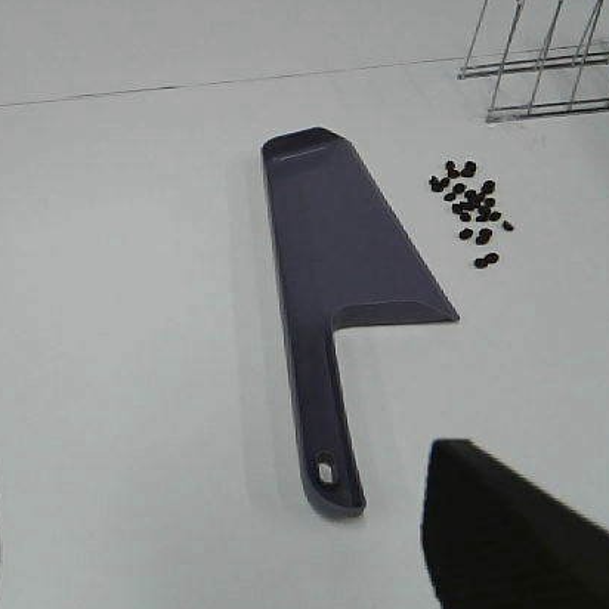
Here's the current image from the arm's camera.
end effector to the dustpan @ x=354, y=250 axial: 15 inches
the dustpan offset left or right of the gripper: right by 4 inches
